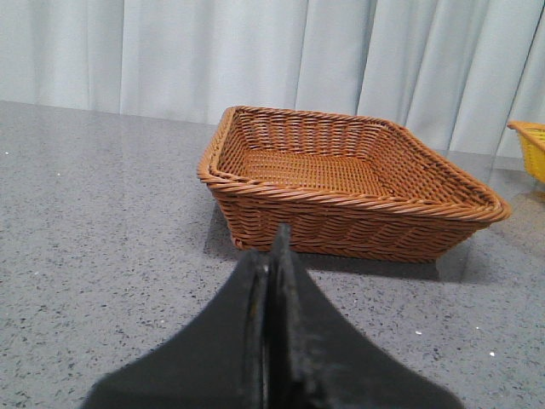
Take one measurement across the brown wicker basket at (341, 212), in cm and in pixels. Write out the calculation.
Actual span ≈ 23.9 cm
Edges: (198, 173), (502, 198)
Span in the image = √((502 - 198)² + (198 - 173)²) = 305 px
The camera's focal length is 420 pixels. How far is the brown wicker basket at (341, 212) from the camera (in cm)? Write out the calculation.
Depth = focal length · actual span / span in the image = 420 · 23.9 / 305 = 32.9 cm
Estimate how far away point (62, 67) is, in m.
0.742
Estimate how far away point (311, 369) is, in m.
0.063
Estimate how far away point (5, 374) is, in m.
0.201
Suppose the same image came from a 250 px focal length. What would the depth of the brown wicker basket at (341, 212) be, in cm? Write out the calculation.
Depth = focal length · actual span / span in the image = 250 · 23.9 / 305 = 19.6 cm
